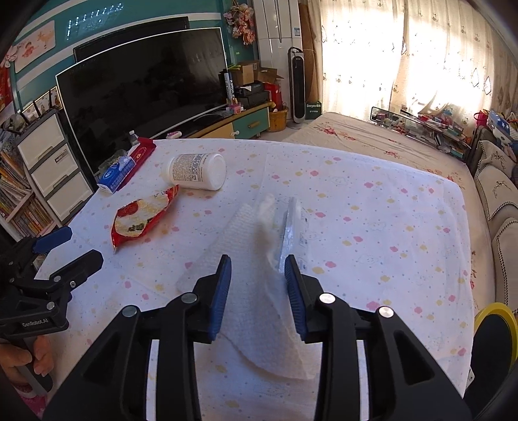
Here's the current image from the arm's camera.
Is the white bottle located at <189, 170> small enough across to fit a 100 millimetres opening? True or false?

true

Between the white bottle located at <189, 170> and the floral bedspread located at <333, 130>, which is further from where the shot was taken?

the floral bedspread

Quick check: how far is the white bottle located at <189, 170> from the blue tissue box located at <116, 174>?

around 180 millimetres

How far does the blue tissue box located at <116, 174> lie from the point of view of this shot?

around 286 millimetres

